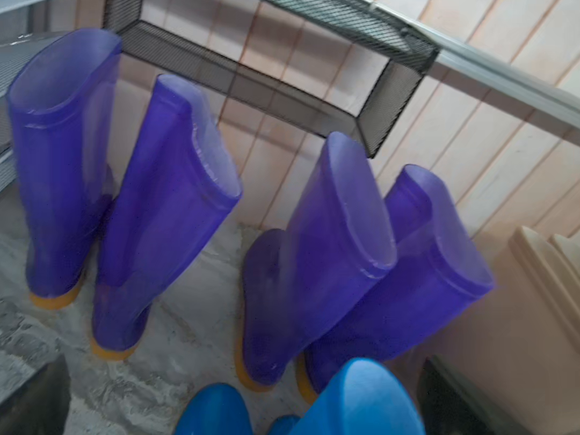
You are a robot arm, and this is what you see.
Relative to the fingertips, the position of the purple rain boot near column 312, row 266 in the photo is higher.
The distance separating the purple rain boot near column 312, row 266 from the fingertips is 23 centimetres.
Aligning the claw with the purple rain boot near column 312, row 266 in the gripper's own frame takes 6 centimetres right and 13 centimetres down.
